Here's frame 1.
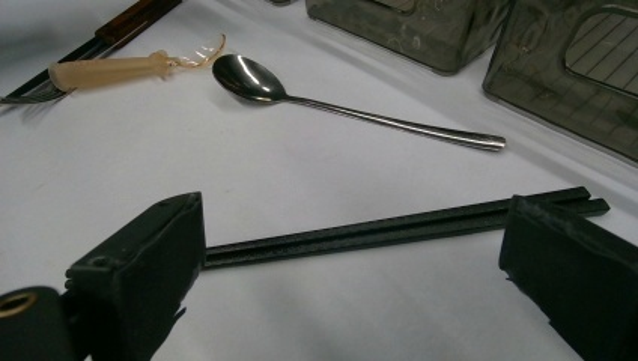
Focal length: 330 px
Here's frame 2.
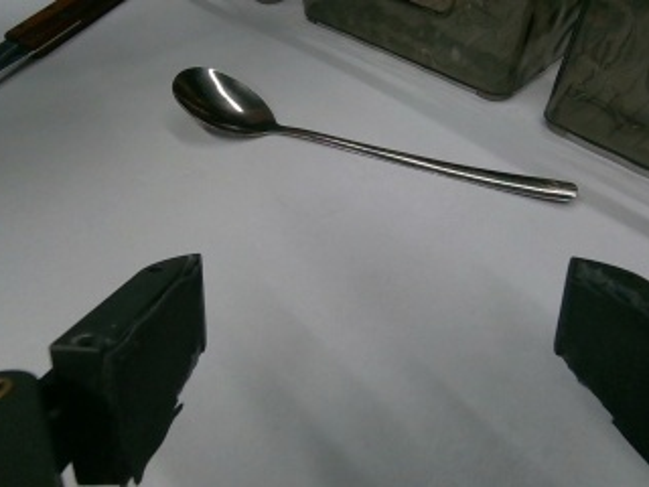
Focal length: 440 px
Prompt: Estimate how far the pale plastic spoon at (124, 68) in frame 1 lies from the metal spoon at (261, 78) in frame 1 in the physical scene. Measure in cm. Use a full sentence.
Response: Taking depth into account, the metal spoon at (261, 78) in frame 1 and the pale plastic spoon at (124, 68) in frame 1 are 10.9 cm apart.

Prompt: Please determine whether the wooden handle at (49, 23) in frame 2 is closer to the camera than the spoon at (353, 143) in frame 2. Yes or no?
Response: No

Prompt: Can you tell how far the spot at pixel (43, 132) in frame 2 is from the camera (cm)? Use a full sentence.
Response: The depth at the spot at pixel (43, 132) in frame 2 is 22.3 cm.

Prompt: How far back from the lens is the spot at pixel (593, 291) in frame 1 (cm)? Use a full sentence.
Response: Along the camera's viewing axis, the spot at pixel (593, 291) in frame 1 is 6.2 cm out.

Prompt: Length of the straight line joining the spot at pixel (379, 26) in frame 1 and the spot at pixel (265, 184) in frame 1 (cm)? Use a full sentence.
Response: The spot at pixel (379, 26) in frame 1 and the spot at pixel (265, 184) in frame 1 sit about 14.4 cm from each other.

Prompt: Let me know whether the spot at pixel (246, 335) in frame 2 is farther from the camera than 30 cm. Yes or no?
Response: No

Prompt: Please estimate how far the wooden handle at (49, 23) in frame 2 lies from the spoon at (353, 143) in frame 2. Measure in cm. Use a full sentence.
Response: The straight-line distance between the wooden handle at (49, 23) in frame 2 and the spoon at (353, 143) in frame 2 is 23.0 cm.

